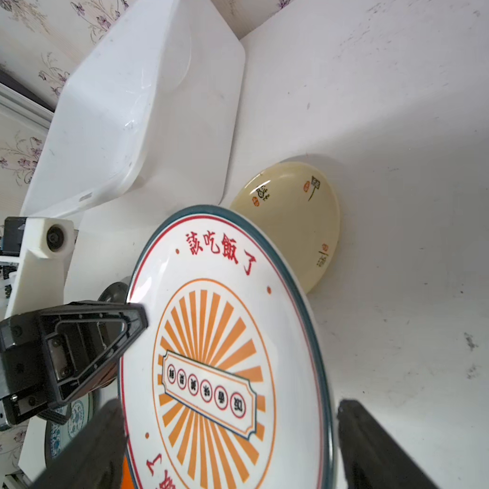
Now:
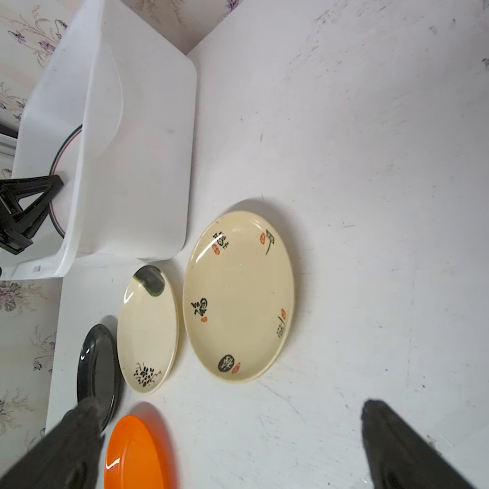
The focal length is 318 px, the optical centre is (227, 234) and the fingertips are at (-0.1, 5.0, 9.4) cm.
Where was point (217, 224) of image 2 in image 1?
[262, 175]
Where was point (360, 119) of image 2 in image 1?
[407, 84]
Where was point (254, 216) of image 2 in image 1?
[303, 164]
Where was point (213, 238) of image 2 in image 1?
[256, 189]
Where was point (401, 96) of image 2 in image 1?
[447, 64]
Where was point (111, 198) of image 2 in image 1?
[170, 134]
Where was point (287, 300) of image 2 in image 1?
[331, 236]
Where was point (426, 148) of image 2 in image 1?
[468, 102]
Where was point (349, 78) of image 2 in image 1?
[398, 53]
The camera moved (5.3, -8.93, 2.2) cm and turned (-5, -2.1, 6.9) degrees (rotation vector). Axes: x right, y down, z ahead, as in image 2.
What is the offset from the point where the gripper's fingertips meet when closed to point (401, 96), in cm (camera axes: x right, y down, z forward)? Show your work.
In image 1: (447, 64)
Lens distortion: small
Without the rotation = (447, 64) rotated by (5, 2.1, -6.9) degrees = (452, -7)
Disparity in y = -7 − 96 = -103 px
Pixels from centre = -7 − 234 = -241 px
Depth = (focal length × move down − pixels from centre × move ahead) ÷ disparity = (318 × (-8.93) − (-241) × 2.2) ÷ (-103) = (-2839.74 − (-530.2)) ÷ (-103) = -2309.54 ÷ (-103) = 22.4 cm
Right of the camera ≈ 12.3 cm
Down from the camera ≈ -9.1 cm
From the fingertips = (right, down, depth) − fingertips = (12.3, -9.1, 22.4) − (-0.1, 5.0, 9.4) = (12.4, -14.1, 13.0) cm
Between the fingers? no
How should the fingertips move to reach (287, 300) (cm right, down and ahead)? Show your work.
In image 1: (331, 236)
Lens distortion: small
Without the rotation = (331, 236) rotated by (5, 2.1, -6.9) degrees = (342, 195)
Disparity in y = 195 − 300 = -105 px
Pixels from centre = 195 − 234 = -39 px
Depth = (focal length × move down − pixels from centre × move ahead) ÷ disparity = (318 × (-8.93) − (-39) × 2.2) ÷ (-105) = (-2839.74 − (-85.8)) ÷ (-105) = -2753.94 ÷ (-105) = 26.2 cm
Right of the camera ≈ 4.9 cm
Down from the camera ≈ 5.1 cm
From the fingertips = (right, down, depth) − fingertips = (4.9, 5.1, 26.2) − (-0.1, 5.0, 9.4) = (5.0, 0.1, 16.8) cm
Between the fingers? no
